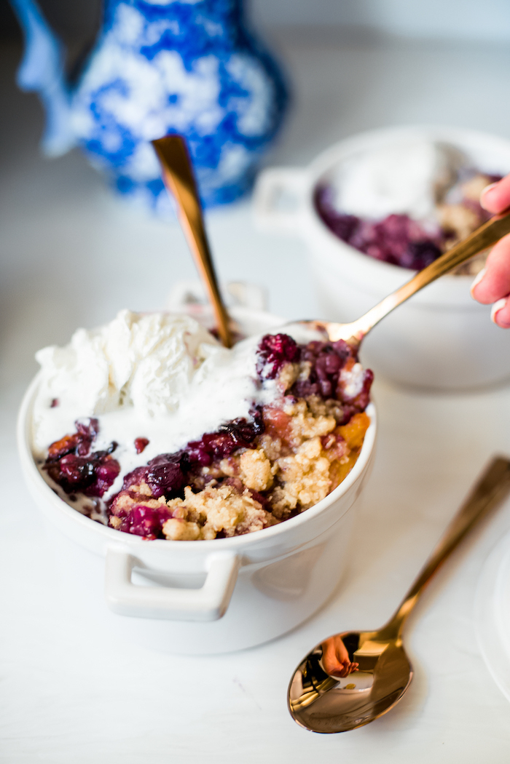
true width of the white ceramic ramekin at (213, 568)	9.7 cm
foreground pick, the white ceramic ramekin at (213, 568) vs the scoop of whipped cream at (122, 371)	the white ceramic ramekin
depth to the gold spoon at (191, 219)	33.6 cm
